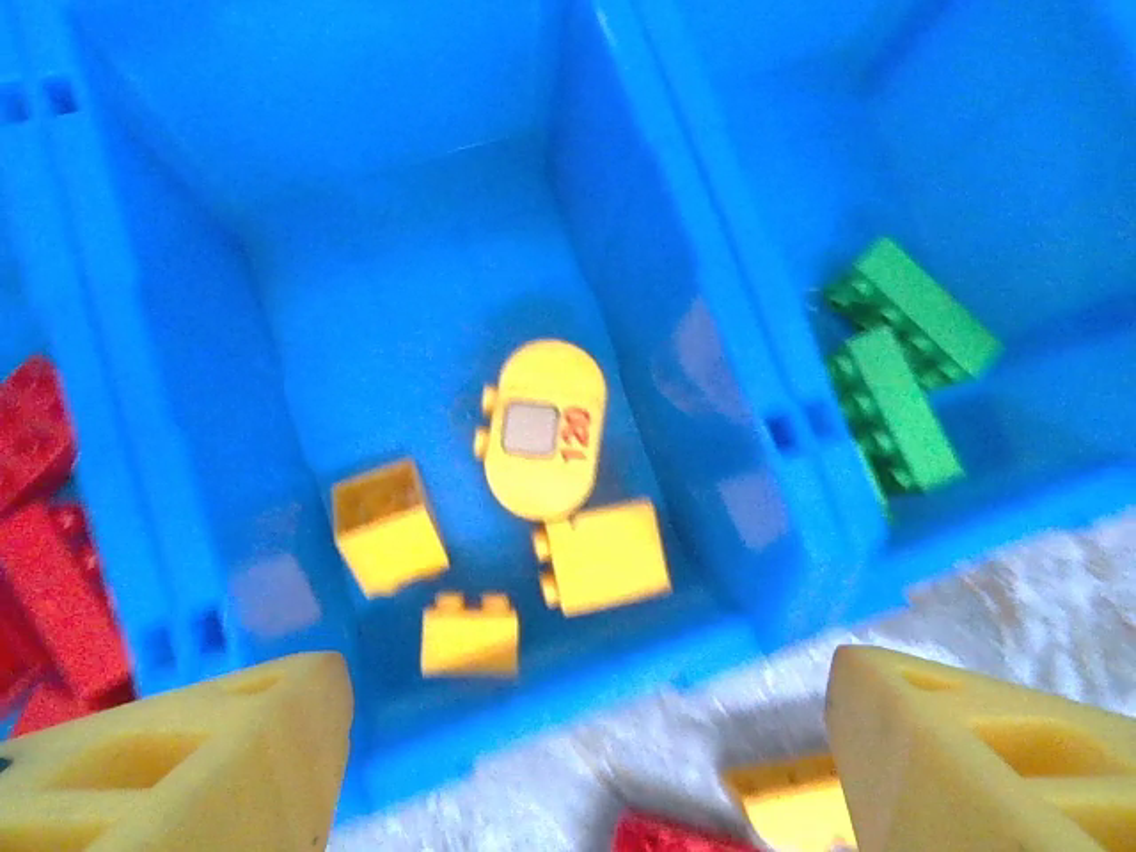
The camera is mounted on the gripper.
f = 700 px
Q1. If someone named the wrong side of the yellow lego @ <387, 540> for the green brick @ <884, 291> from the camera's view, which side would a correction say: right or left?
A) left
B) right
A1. B)

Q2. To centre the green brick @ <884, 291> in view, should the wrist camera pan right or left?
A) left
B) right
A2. B)

